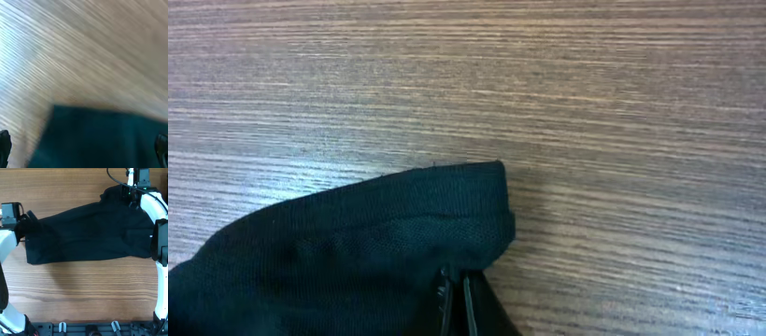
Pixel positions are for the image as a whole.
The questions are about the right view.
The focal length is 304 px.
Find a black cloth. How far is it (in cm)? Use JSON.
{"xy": [355, 247], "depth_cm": 10.6}
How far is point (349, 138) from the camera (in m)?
0.119
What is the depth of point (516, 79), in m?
0.114
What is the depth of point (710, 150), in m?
0.098
